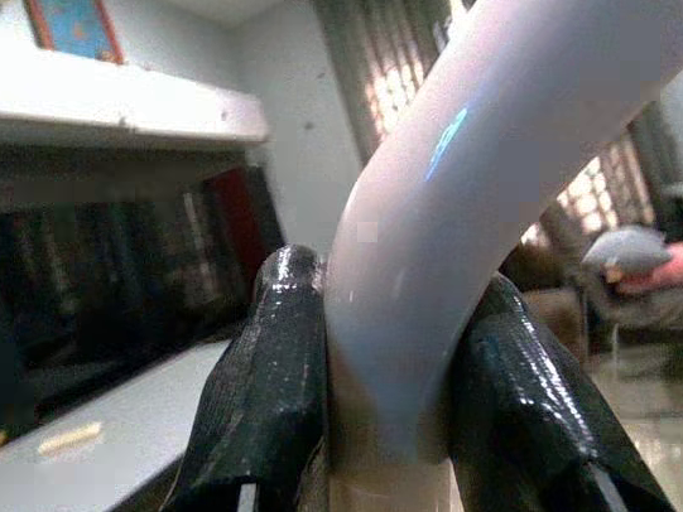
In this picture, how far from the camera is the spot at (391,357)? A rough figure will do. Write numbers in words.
Seven centimetres.

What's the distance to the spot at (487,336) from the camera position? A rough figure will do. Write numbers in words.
Six centimetres.

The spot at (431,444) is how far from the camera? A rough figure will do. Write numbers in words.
Seven centimetres.

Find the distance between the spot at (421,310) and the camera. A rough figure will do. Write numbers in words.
Seven centimetres.

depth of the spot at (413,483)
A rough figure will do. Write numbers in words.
Seven centimetres.

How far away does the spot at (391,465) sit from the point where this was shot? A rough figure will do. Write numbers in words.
Seven centimetres.

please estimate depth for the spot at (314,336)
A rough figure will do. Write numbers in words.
Seven centimetres.

